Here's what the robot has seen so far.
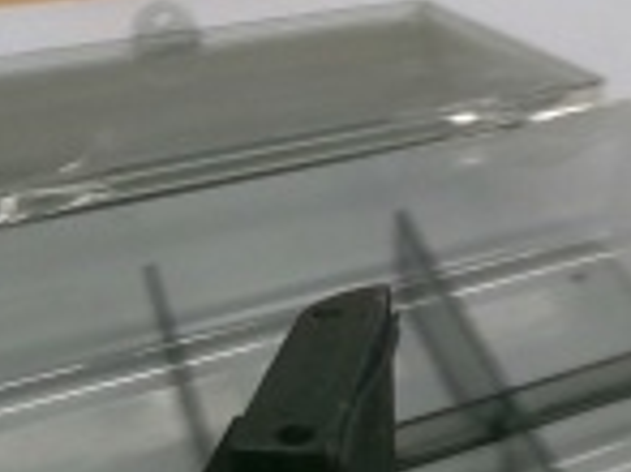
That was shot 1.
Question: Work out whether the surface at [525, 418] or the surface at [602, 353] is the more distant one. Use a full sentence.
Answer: Between the surface at [602, 353] and the surface at [525, 418], the one that lies farther from the camera is the surface at [602, 353].

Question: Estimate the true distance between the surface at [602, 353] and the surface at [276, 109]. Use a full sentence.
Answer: The surface at [602, 353] and the surface at [276, 109] sit about 12.5 cm from each other.

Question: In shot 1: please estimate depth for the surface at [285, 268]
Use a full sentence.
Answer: From where the picture was taken, the surface at [285, 268] is about 22.4 cm away.

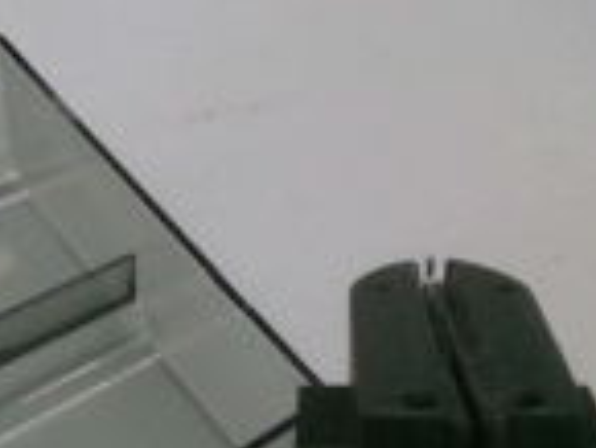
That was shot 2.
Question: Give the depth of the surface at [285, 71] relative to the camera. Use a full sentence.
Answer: The surface at [285, 71] sits 29.6 cm from the camera.

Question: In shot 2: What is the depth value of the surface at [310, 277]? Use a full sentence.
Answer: Looking through the camera, the surface at [310, 277] is about 23.7 cm away.

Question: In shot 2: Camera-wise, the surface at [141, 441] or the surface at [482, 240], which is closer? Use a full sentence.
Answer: Of the surface at [141, 441] and the surface at [482, 240], the lower depth value goes to the surface at [141, 441].

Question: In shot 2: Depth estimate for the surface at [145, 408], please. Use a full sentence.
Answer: From the look of it, the surface at [145, 408] is 19.9 cm from the camera.

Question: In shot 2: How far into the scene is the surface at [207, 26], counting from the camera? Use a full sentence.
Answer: The surface at [207, 26] is at a depth of 30.6 cm.

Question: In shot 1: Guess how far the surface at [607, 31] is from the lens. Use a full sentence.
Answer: The distance from the camera to the surface at [607, 31] is 33.9 cm.

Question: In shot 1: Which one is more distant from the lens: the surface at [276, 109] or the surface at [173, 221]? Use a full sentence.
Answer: As for the surface at [276, 109] and the surface at [173, 221], the farther away is the surface at [276, 109].

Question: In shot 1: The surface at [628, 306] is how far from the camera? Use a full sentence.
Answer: Along the camera's viewing axis, the surface at [628, 306] is 23.2 cm out.

